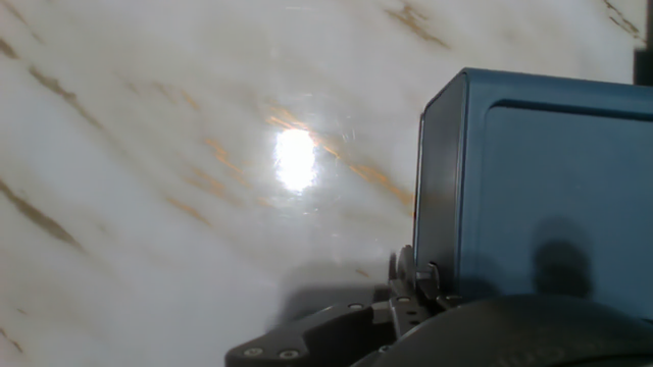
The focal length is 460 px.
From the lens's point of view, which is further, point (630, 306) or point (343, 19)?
point (343, 19)

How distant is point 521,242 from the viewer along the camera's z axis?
7.19 inches

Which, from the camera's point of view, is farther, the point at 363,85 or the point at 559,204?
the point at 363,85

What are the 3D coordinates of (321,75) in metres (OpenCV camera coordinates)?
(-0.007, -0.065, 0.275)

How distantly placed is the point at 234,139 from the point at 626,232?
0.655 ft

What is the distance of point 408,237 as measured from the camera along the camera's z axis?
272 mm

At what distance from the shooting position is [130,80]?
0.873ft

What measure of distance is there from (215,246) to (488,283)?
152 millimetres

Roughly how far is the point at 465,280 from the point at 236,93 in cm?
16.9

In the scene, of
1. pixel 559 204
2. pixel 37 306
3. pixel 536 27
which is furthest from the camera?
pixel 536 27

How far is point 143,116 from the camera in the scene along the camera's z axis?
0.265m

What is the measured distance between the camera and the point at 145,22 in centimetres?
26.9

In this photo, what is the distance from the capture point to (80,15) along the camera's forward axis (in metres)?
0.266

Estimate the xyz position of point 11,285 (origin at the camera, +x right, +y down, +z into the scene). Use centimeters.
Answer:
(-17.5, 5.5, 25.2)

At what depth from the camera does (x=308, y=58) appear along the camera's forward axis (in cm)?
27.5

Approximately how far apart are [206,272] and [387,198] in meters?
0.112

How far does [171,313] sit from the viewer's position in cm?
25.7

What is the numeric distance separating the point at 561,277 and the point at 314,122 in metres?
0.154

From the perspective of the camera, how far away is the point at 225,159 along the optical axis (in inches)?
10.50

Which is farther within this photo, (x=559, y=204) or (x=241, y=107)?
(x=241, y=107)

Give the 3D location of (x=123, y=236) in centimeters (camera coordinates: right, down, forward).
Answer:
(-11.7, 2.8, 25.9)

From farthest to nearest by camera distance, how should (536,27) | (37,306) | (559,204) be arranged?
(536,27), (37,306), (559,204)

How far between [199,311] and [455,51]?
8.46 inches
